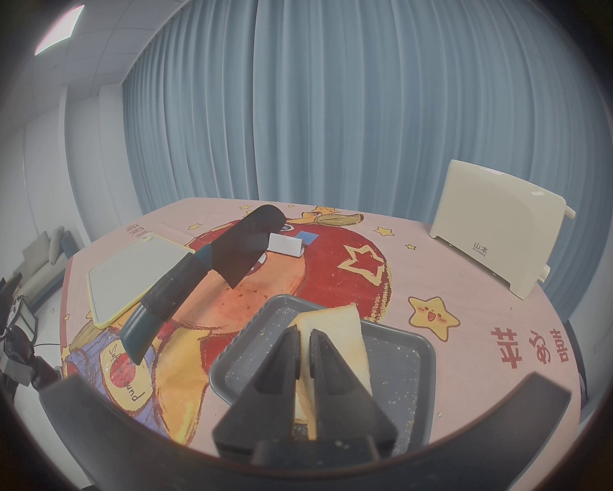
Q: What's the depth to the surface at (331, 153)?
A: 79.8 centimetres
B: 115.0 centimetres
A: A
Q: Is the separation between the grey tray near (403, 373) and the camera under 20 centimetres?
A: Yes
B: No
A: A
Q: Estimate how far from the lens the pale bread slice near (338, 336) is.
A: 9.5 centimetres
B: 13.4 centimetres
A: A
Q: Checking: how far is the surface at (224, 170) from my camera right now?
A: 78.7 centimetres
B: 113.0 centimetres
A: B
